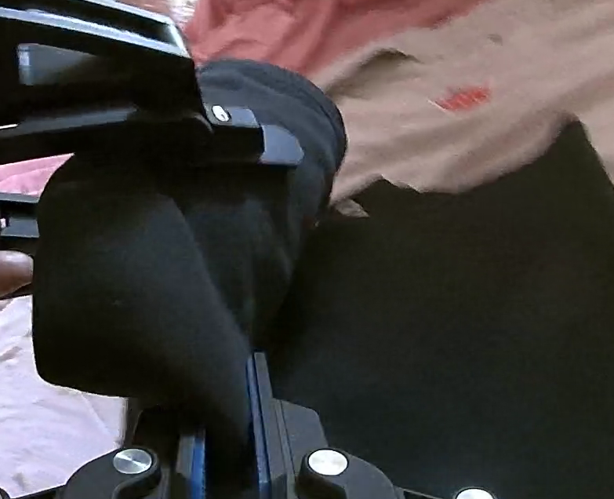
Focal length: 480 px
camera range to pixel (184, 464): 0.080 m
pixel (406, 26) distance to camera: 0.547 m
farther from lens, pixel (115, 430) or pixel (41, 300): pixel (115, 430)
